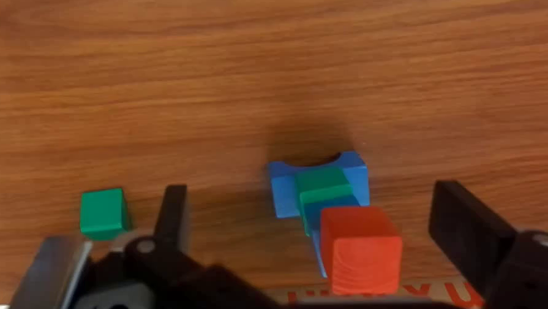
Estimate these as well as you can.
Input: how far away is pixel (411, 59) from pixel (142, 251)
(Unit: m) Leave out the unit.
Output: 0.237
Input: Distance of pixel (523, 45) from the lens? (Unit: m) Leave out the unit.
Output: 0.295
Input: Distance between pixel (406, 219) and pixel (338, 155) please
(Unit: m) Leave out the unit.
Output: 0.072
